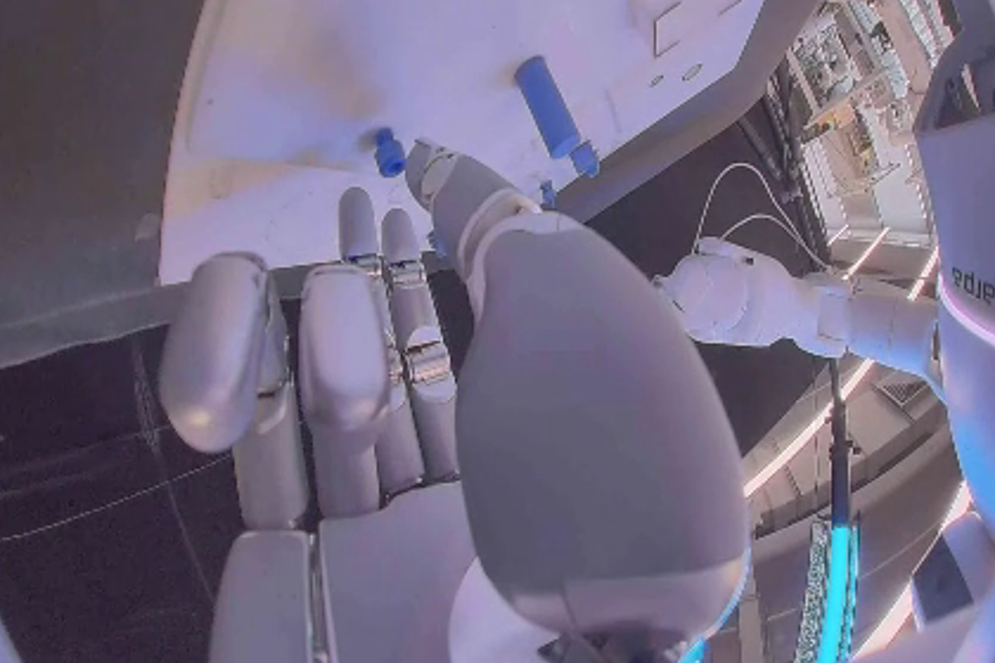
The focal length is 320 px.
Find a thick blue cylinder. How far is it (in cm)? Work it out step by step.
Pixel: (541, 91)
Opposite edges: (526, 60), (569, 152)
Span in pixels = sqrt((569 - 526)^2 + (152 - 60)^2) = 102 px
Physical span: about 4.2 cm
Depth = focal length * physical span / span in pixels = 320 * 4.2 / 102 = 13.2 cm
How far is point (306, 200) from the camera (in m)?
0.16
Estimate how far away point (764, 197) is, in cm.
57.5
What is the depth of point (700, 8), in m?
0.13
